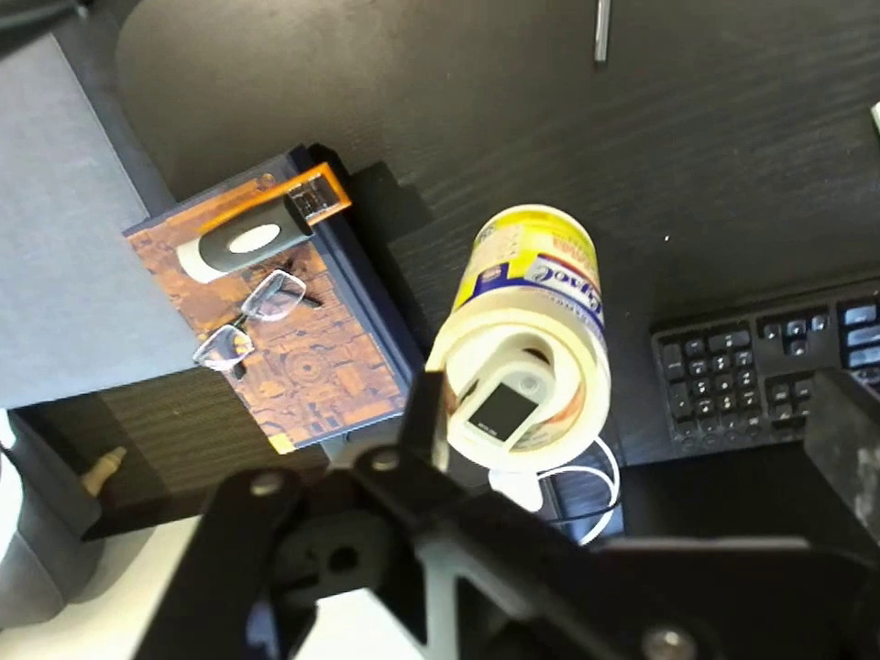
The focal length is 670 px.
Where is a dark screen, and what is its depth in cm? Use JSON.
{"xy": [512, 401], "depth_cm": 36.1}
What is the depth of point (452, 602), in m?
0.097
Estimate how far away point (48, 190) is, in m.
0.880
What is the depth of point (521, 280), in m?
0.411
